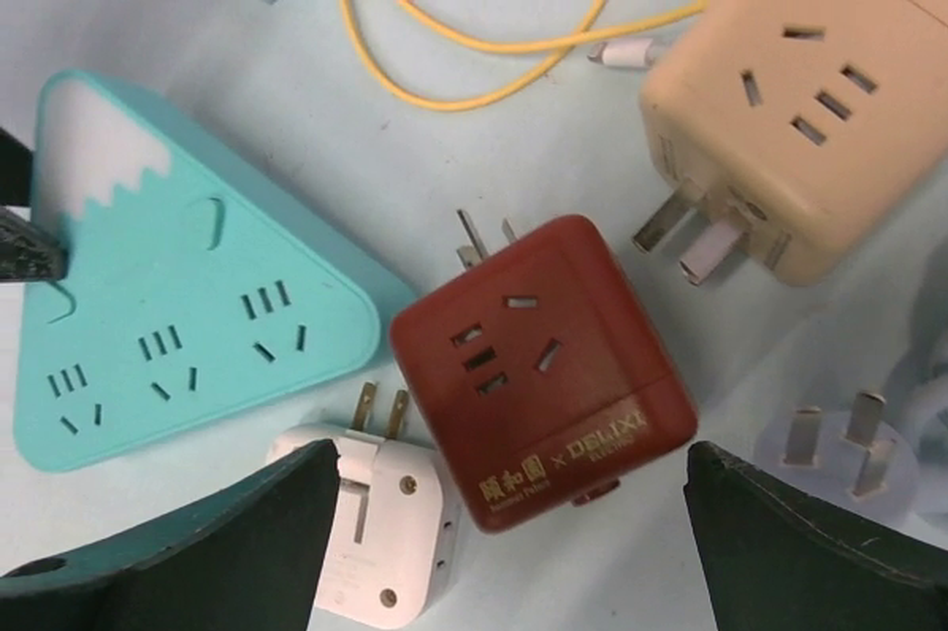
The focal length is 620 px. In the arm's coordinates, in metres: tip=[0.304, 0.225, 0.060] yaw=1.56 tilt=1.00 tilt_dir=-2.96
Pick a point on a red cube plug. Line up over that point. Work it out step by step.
Red cube plug: pixel (542, 373)
Where the gripper would land: (509, 455)
Error right in the image ~ 0.012 m
Error up in the image ~ 0.018 m
Image right, in the arm's axes = (cos(yaw), sin(yaw)) = (cos(1.56), sin(1.56)) = (0.011, 1.000)
Image up, in the arm's axes = (-sin(yaw), cos(yaw)) = (-1.000, 0.011)
Move = error right * image right + error up * image up = 0.012 * (0.011, 1.000) + 0.018 * (-1.000, 0.011) = (-0.018, 0.012) m
New position = tip + move = (0.304, 0.225) + (-0.018, 0.012) = (0.286, 0.237) m
Length of the move = sqrt((-0.018)**2 + 0.012**2) = 0.022 m
Lined up before moving (within 0.02 m)? 0.022 >= 0.02, so no
